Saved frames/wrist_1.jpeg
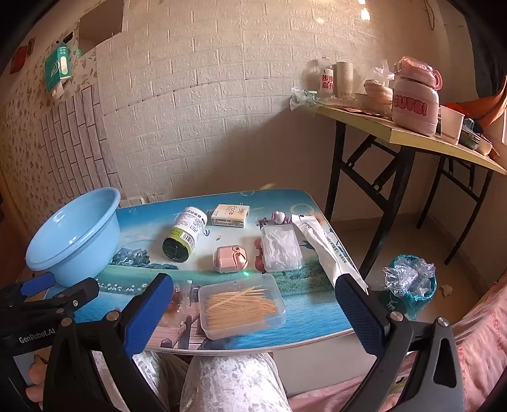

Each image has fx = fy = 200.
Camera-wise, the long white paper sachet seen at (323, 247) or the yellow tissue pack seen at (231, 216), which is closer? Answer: the long white paper sachet
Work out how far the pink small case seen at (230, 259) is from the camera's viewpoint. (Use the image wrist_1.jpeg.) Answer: 25.7 centimetres
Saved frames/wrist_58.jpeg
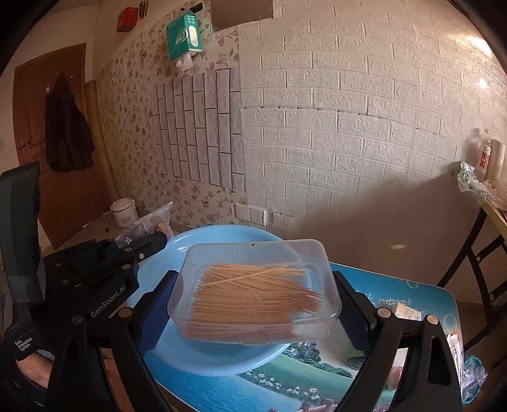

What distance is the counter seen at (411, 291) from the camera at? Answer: 28.6 centimetres
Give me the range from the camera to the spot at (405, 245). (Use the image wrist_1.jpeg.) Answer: 97.5 centimetres
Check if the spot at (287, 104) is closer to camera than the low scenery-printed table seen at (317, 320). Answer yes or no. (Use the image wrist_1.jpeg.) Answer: no
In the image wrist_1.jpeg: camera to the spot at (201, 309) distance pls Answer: 20.9 centimetres
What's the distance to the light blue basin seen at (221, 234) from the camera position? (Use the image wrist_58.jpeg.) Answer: 34.5 centimetres
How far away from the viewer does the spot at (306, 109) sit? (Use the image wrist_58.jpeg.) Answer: 61.0 centimetres
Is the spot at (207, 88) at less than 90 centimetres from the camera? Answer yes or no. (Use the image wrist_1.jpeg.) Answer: yes
